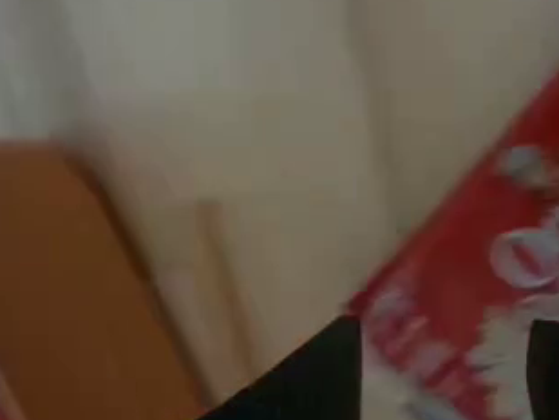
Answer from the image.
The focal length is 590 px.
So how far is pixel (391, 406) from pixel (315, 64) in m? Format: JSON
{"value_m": 0.123}

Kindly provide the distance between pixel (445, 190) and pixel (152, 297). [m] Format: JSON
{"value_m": 0.137}

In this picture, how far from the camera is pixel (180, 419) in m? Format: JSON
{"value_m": 0.239}

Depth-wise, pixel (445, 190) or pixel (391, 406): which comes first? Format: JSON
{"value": "pixel (445, 190)"}

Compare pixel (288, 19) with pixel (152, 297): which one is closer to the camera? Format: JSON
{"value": "pixel (288, 19)"}

